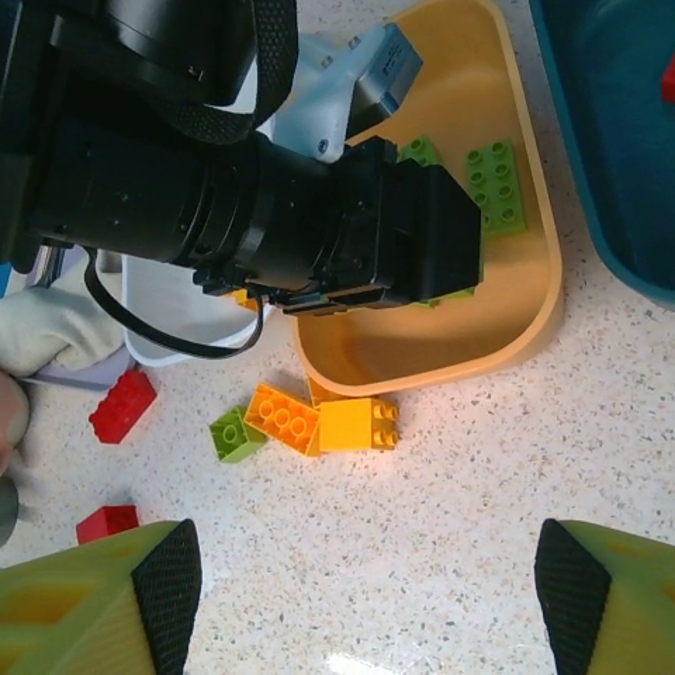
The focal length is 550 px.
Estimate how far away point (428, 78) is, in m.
0.399
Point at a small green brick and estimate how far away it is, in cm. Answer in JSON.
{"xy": [236, 439], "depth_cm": 40.9}
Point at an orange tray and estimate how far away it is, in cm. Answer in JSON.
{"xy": [464, 101], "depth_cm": 38.8}
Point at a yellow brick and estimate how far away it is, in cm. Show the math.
Position in the image: (359, 422)
Edge pixels: (320, 426), (394, 423)
Size in pixels = √((394 - 320)² + (426 - 423)²) = 74 px
Physical size ≈ 4.8 cm
Depth = focal length · physical size / size in pixels = 550 · 4.8 / 74 = 35.7 cm
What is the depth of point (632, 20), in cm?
34.0
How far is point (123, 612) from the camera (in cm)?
6.6
